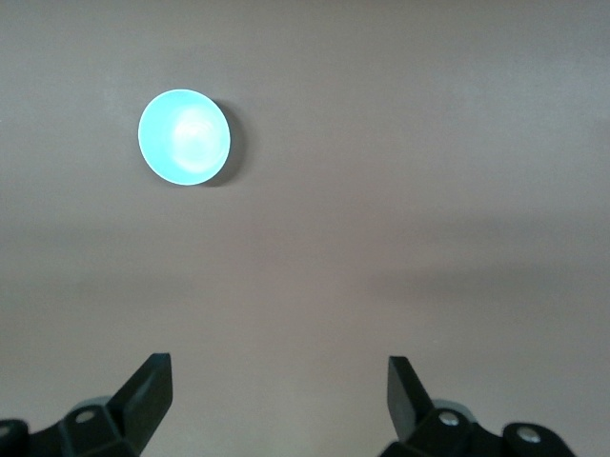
In this camera frame, is the blue bowl at x=183, y=130 above or below where the gripper is pointing, i.e. should it move up or down?
up
How far does the arm still need to advance before the fingertips are even with the blue bowl at x=183, y=130? Roughly is fine.
367 mm
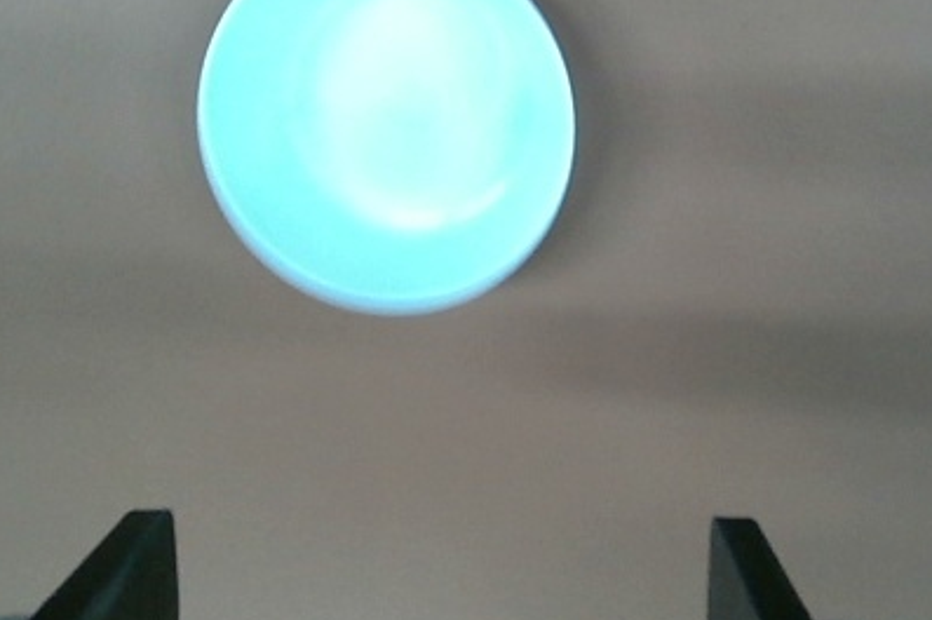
In this camera frame, is the blue bowl at x=388, y=95 above or below where the gripper is pointing, i.e. should it move up or down?
up
How far does the arm still need to advance before the fingertips are even with the blue bowl at x=388, y=95? Roughly is fine.
167 mm
